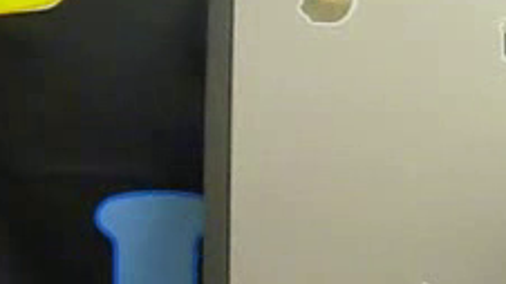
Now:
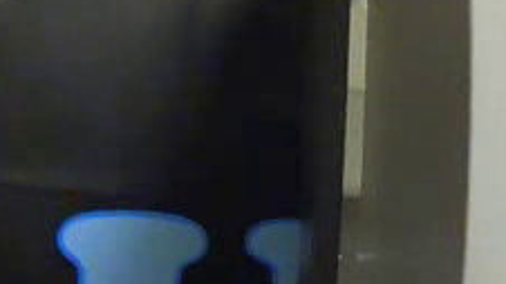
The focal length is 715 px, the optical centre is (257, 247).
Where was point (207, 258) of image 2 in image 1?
hidden
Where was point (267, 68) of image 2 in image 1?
hidden
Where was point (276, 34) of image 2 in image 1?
hidden
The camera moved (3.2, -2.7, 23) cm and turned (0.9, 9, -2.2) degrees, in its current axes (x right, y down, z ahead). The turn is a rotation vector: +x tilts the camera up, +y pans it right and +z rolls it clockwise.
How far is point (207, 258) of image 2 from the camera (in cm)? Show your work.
Same point in image 1: hidden, so can't triangulate
Depth ≈ 71.1 cm
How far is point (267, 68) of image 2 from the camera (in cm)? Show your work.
Same point in image 1: hidden, so can't triangulate
Depth ≈ 71.3 cm
